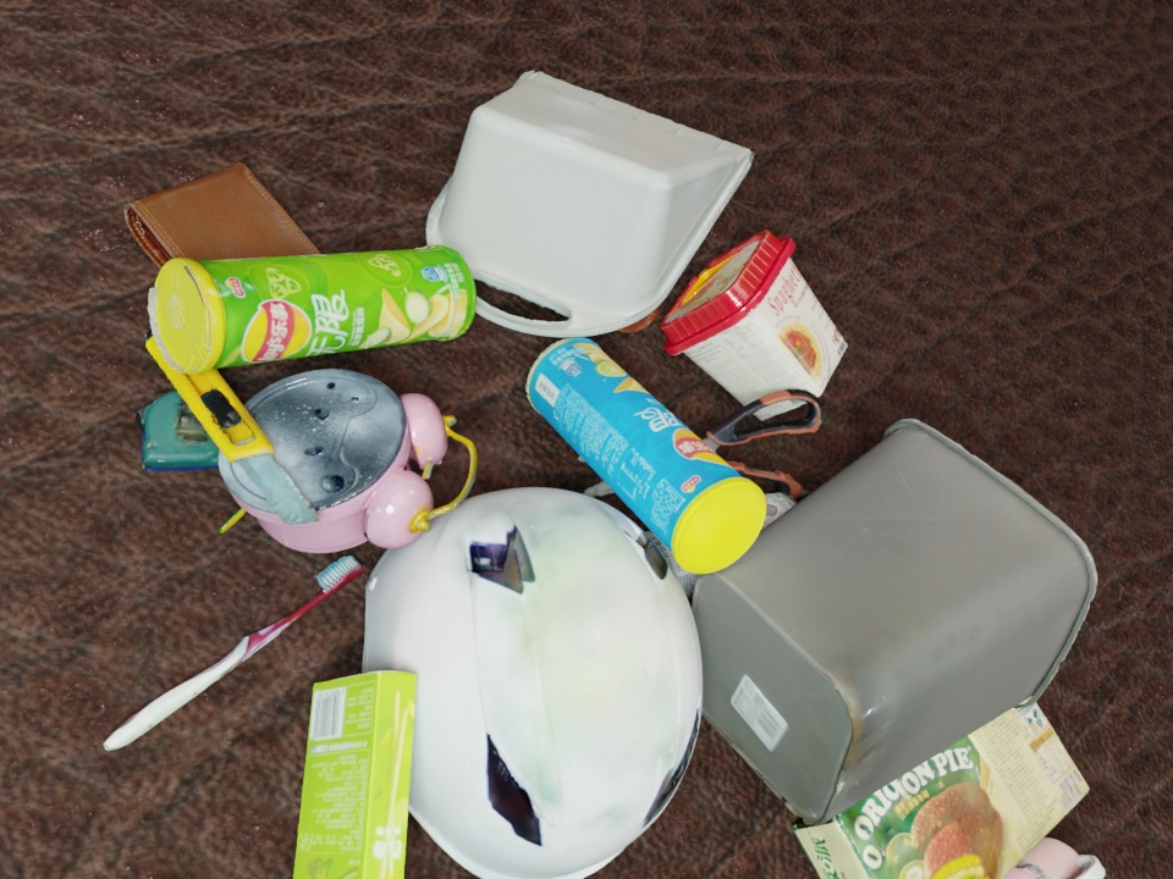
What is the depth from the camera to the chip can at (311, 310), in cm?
76.0
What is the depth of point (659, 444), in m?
0.748
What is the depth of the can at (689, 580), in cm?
86.0
